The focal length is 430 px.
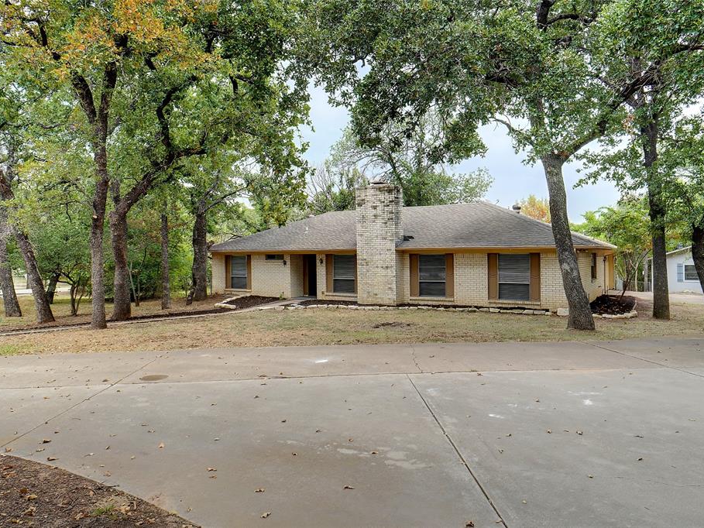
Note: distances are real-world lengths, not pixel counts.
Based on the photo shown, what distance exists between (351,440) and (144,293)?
22754 millimetres

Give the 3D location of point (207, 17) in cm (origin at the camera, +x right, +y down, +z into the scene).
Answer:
(-354, -608, 1083)

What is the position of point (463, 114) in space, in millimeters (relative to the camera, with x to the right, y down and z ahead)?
(2808, -3747, 10846)

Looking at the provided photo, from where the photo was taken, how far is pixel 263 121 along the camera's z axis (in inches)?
501

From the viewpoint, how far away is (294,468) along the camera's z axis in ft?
12.1

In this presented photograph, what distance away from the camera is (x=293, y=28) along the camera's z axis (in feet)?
34.6

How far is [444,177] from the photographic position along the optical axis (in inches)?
1285

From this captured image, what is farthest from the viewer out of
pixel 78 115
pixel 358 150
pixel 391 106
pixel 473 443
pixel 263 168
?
pixel 358 150

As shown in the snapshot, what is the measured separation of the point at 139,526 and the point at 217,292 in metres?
20.1

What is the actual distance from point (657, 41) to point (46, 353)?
41.3ft

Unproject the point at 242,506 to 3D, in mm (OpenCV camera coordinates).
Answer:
(-777, 1720, 3106)

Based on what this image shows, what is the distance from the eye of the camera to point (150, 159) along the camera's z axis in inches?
536

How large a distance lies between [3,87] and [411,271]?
1483 cm

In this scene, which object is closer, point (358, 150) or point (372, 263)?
point (372, 263)

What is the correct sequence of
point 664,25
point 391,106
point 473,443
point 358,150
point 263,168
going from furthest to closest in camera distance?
point 358,150, point 263,168, point 391,106, point 664,25, point 473,443

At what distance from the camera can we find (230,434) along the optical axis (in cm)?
440

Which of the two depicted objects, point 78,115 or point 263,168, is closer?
point 78,115

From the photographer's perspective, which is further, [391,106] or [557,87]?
[391,106]

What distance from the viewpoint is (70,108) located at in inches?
589

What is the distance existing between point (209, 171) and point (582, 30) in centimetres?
1289

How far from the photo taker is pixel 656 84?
10288mm

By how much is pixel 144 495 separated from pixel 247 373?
3.62 m

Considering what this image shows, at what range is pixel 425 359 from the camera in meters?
7.66
